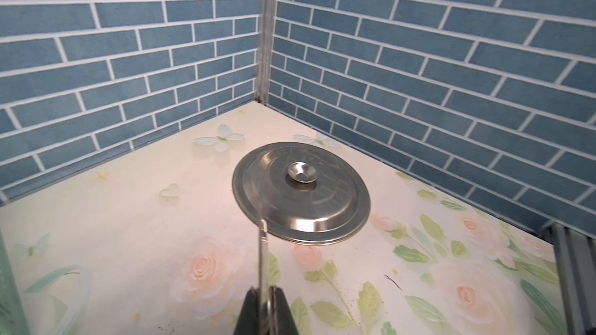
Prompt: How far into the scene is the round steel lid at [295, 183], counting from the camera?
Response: 43.8 cm

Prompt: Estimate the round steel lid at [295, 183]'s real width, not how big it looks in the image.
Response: 25.5 cm

